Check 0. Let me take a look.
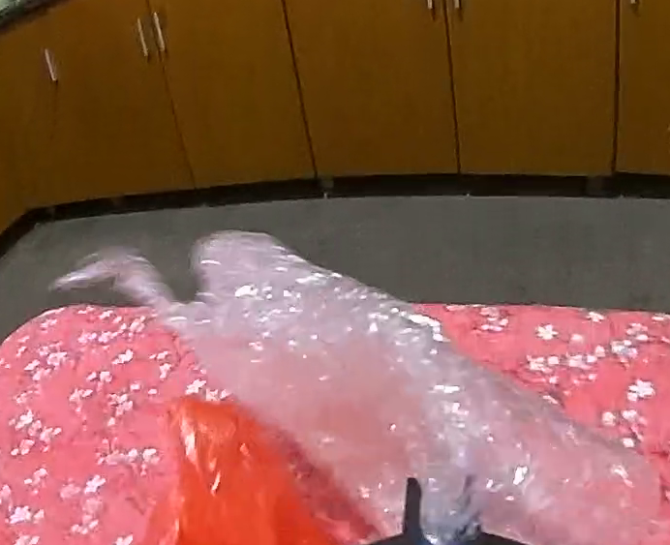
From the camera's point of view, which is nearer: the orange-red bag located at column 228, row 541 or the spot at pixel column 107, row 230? orange-red bag located at column 228, row 541
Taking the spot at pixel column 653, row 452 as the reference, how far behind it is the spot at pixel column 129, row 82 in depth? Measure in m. 1.38
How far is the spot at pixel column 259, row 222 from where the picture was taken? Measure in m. 1.60
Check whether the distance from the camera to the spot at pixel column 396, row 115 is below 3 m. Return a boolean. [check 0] true
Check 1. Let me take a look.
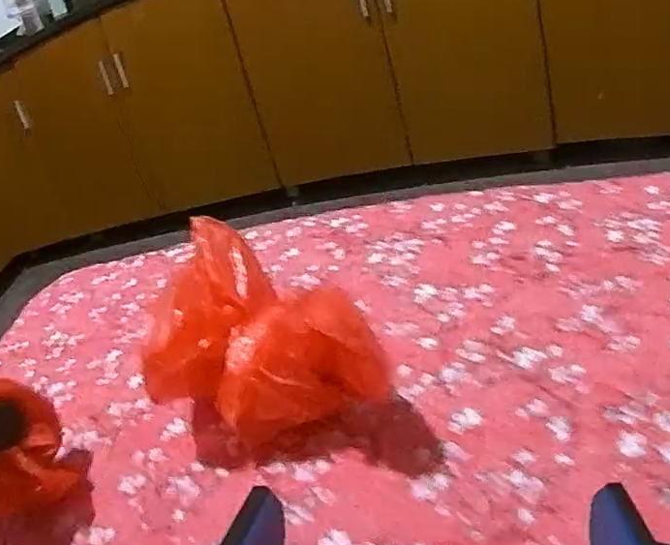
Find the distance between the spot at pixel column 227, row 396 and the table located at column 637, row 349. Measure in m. 0.16
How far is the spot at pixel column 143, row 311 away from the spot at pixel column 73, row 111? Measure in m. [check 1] 1.57
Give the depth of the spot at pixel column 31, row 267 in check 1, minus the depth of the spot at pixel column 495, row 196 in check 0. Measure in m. 0.62
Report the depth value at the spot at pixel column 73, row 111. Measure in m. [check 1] 1.67
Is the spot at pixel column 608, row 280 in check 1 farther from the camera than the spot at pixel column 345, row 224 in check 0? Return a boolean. false
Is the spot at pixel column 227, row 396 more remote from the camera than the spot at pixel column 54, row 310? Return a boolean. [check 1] false
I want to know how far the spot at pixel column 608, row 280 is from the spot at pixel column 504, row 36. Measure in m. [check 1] 1.25
